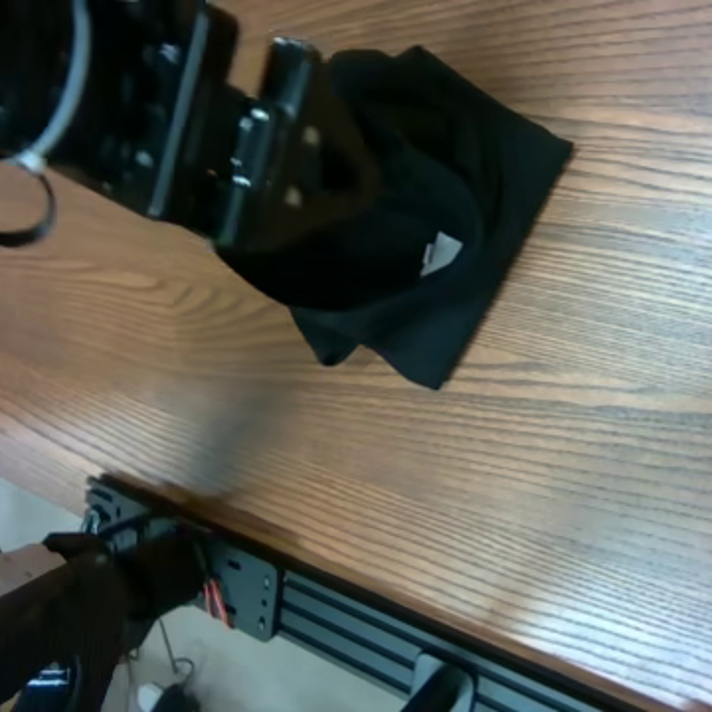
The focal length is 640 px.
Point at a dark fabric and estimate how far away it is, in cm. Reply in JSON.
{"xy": [473, 161], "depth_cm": 40.4}
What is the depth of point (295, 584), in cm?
51.5
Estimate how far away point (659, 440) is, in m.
0.392
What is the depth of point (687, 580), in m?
0.390
